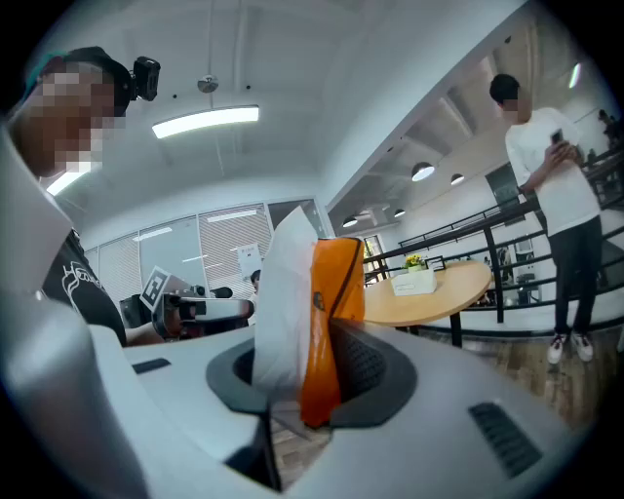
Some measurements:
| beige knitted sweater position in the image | not in frame |
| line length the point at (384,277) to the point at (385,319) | 1.38 metres |
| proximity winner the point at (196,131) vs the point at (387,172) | the point at (196,131) |
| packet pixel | (317,317) |
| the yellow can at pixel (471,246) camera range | can't see any yellow can |
